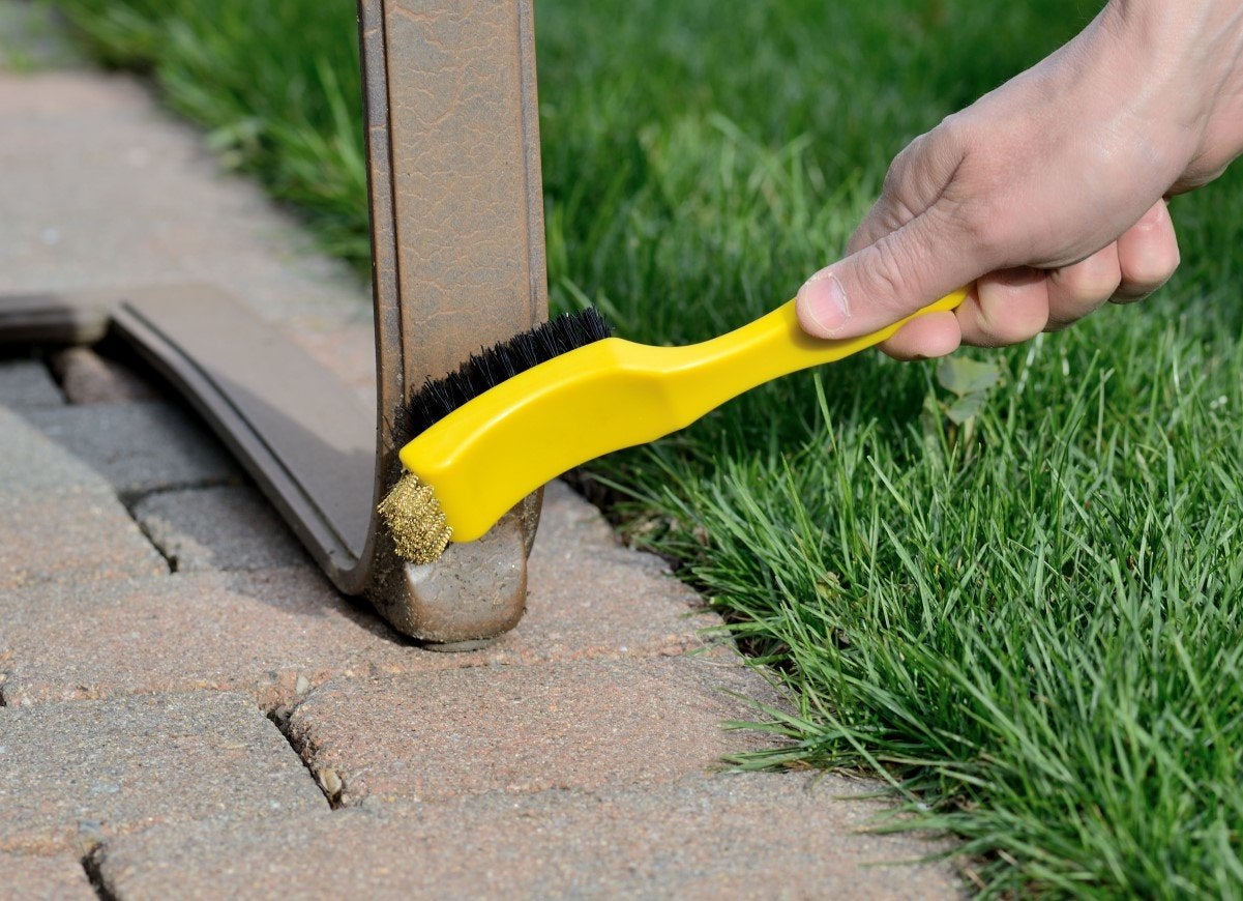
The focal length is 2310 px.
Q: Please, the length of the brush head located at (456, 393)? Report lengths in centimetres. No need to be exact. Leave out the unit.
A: 9
